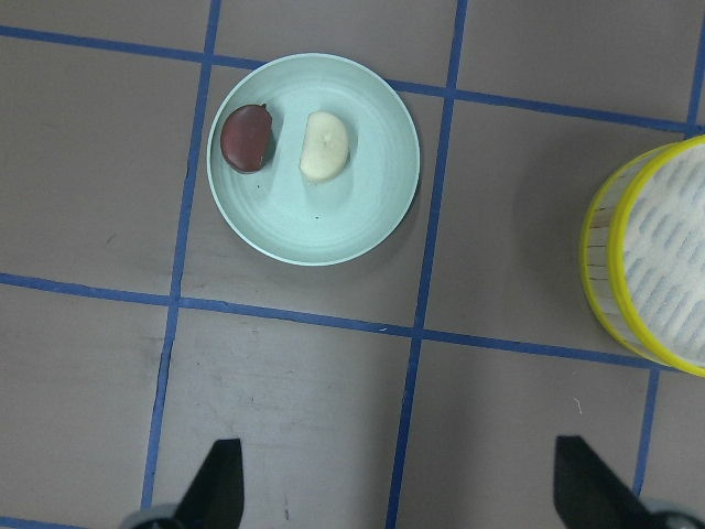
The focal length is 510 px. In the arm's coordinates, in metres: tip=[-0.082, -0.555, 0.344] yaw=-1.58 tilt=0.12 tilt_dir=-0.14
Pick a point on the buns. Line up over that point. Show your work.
Buns: at (326, 148)
Going straight down, the gripper lands at: (363, 327)
Gap right in the picture ≈ -0.033 m
Gap up in the picture ≈ 0.169 m
Picture right, in the arm's axes = (cos(yaw), sin(yaw)) = (cos(-1.58), sin(-1.58)) = (-0.009, -1.000)
Picture up, in the arm's axes = (-sin(yaw), cos(yaw)) = (1.000, -0.009)
Move = gap right · picture right + gap up · picture up = -0.033 · (-0.009, -1.000) + 0.169 · (1.000, -0.009) = (0.169, 0.031) m
Target = tip + move = (-0.082, -0.555) + (0.169, 0.031) = (0.087, -0.524) m
Distance to move = √(0.169² + 0.031²) = 0.172 m
Lined up before moving (within 0.02 m)? 0.172 ≥ 0.02, so no
